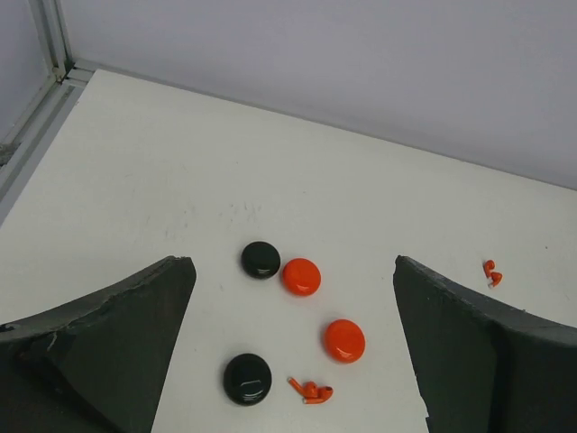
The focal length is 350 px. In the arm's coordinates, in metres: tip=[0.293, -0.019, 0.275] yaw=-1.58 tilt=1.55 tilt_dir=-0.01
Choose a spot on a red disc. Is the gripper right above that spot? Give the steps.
Red disc: pixel (301, 274)
Going straight down, the gripper lands at: (211, 396)
Error right in the image ≈ 0.087 m
Error up in the image ≈ 0.139 m
Image right, in the arm's axes = (cos(yaw), sin(yaw)) = (cos(-1.58), sin(-1.58)) = (-0.009, -1.000)
Image up, in the arm's axes = (-sin(yaw), cos(yaw)) = (1.000, -0.009)
Move = error right * image right + error up * image up = 0.087 * (-0.009, -1.000) + 0.139 * (1.000, -0.009) = (0.138, -0.088) m
Target = tip + move = (0.293, -0.019) + (0.138, -0.088) = (0.431, -0.107) m
Distance to move = sqrt(0.138^2 + (-0.088)^2) = 0.164 m
Lined up (within 0.02 m)? 0.164 >= 0.02, so no
